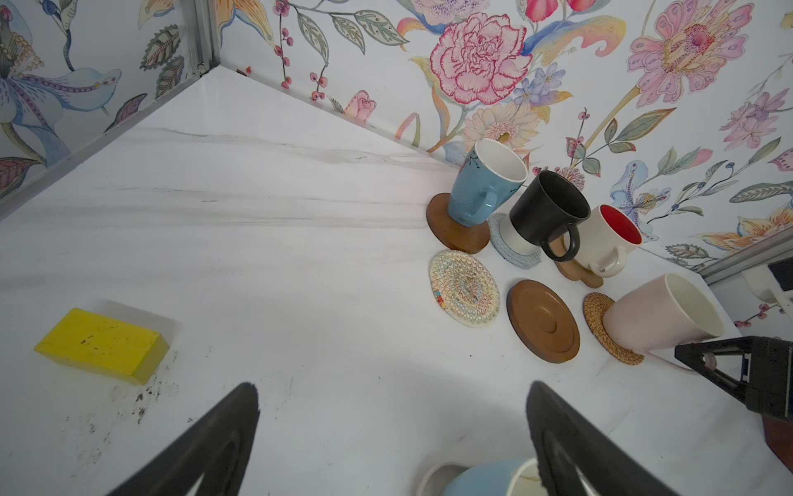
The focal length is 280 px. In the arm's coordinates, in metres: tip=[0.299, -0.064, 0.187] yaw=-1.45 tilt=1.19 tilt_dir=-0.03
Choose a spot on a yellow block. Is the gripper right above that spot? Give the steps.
Yellow block: at (95, 343)
Where the gripper would land: (316, 451)
Gap right in the image: about -0.163 m
Gap up in the image: about 0.051 m
Image right, in the arm's axes = (cos(yaw), sin(yaw)) = (cos(-1.45), sin(-1.45)) = (0.121, -0.993)
Image up, in the arm's axes = (-sin(yaw), cos(yaw)) = (0.993, 0.121)
Move = gap right * image right + gap up * image up = -0.163 * (0.121, -0.993) + 0.051 * (0.993, 0.121) = (0.031, 0.168) m
Target = tip + move = (0.299, -0.064) + (0.031, 0.168) = (0.330, 0.104) m
Length of the move = sqrt(0.031^2 + 0.168^2) = 0.171 m
Lined up (within 0.02 m)? 0.171 >= 0.02, so no
